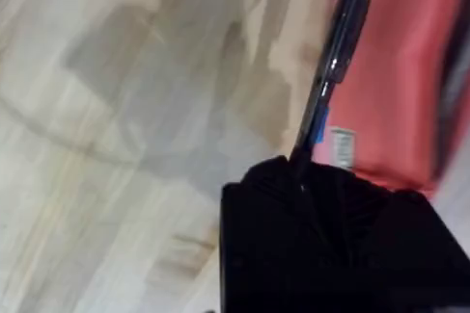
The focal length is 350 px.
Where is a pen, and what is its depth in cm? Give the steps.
Pixel: (333, 63)
Edge pixels: (317, 66), (345, 75)
Size in the image = √((345 - 317)² + (75 - 66)²) = 29 px
True size ≈ 1.5 cm
Depth = focal length · true size / size in the image = 350 · 1.5 / 29 = 18.1 cm
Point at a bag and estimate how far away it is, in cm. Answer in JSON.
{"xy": [410, 73], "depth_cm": 22.1}
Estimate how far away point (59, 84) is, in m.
0.26
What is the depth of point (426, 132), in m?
0.23
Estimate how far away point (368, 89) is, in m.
0.25
